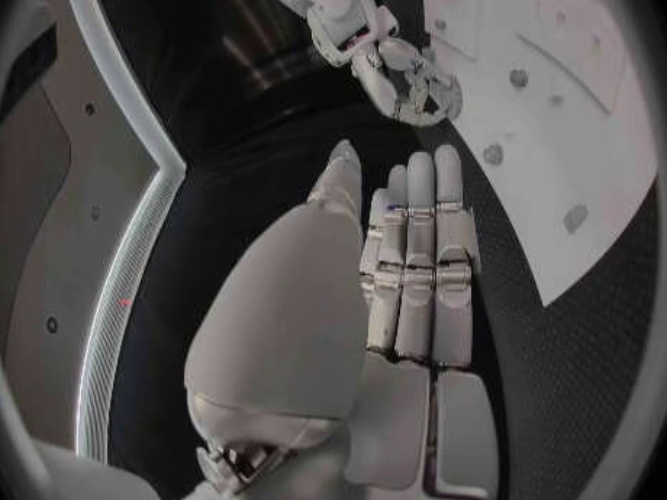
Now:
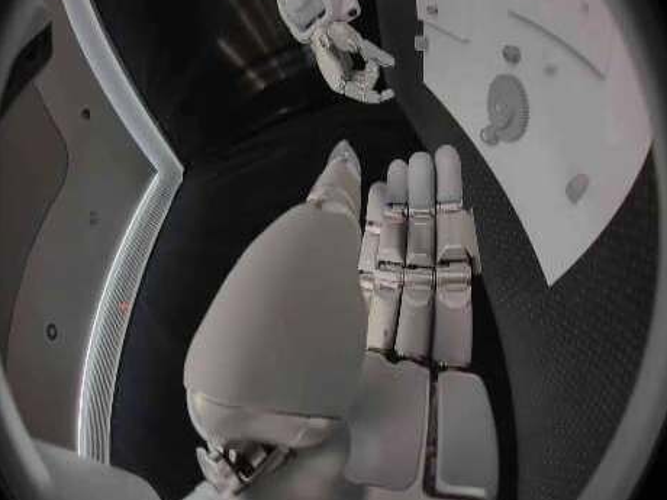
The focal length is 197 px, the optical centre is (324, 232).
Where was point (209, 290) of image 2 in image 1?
[210, 289]
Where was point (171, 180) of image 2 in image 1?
[174, 177]
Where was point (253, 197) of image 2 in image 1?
[255, 198]
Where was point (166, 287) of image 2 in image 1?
[166, 285]
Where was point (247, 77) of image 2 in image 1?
[252, 77]
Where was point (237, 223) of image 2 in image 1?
[239, 224]
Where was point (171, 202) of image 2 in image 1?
[173, 200]
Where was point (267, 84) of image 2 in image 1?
[272, 85]
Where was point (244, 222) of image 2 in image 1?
[246, 223]
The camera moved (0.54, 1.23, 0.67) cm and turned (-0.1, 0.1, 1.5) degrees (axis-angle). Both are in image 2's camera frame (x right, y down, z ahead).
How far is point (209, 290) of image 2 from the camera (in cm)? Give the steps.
Same point in image 1: (210, 289)
Lens distortion: too large to triangulate
Estimated depth ~ 82.6 cm
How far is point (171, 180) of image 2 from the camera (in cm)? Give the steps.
Same point in image 1: (174, 177)
Lens distortion: too large to triangulate
Estimated depth ~ 130.4 cm
